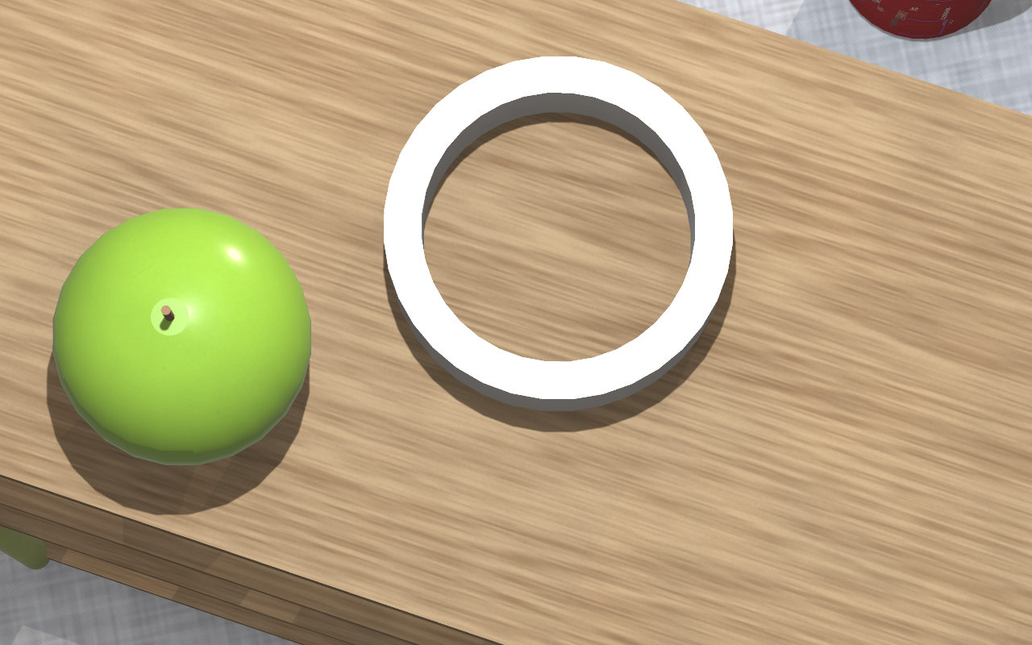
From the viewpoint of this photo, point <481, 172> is 92.7 centimeters away.
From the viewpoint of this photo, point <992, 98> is 137.7 centimeters away.
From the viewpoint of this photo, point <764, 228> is 92.4 centimeters away.
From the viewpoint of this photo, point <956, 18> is 135.0 centimeters away.
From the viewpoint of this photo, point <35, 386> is 91.7 centimeters away.
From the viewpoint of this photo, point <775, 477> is 91.3 centimeters away.
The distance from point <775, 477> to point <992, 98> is 50.1 centimeters.
